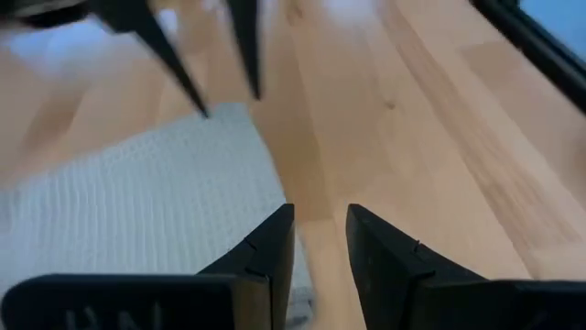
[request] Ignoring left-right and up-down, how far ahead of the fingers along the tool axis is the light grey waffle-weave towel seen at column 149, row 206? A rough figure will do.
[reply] Roughly 10 cm.
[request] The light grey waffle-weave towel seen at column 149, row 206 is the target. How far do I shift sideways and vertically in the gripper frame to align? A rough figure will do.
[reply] 12 cm to the left, then 5 cm down.
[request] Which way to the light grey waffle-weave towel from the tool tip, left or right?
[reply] Left.
